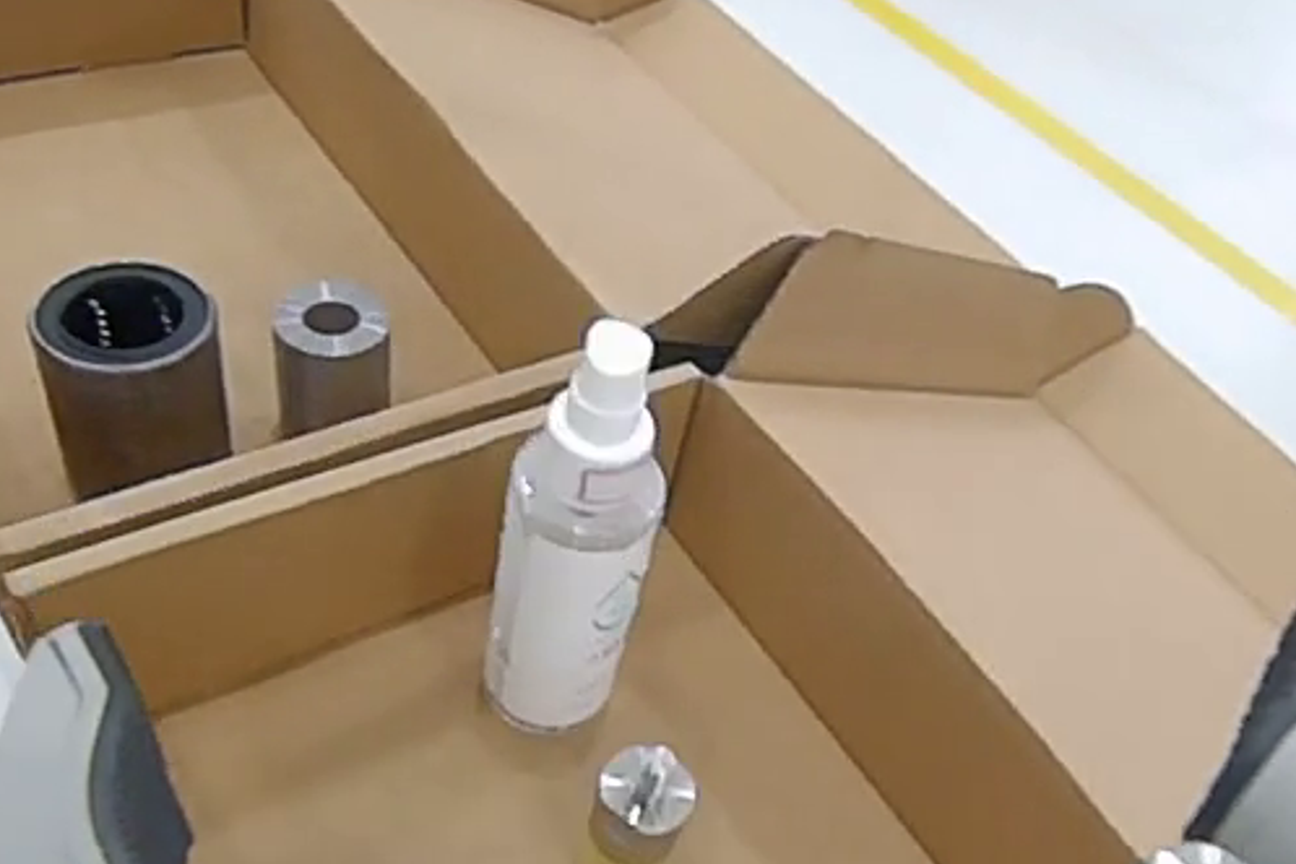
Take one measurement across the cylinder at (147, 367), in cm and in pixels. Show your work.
Actual size: about 4.9 cm
Opposite edges: (46, 393), (220, 349)
Size in pixels = sqrt((220 - 46)^2 + (393 - 349)^2) = 179 px
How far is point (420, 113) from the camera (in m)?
0.470
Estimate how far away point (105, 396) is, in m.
0.352
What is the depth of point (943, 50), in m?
2.181
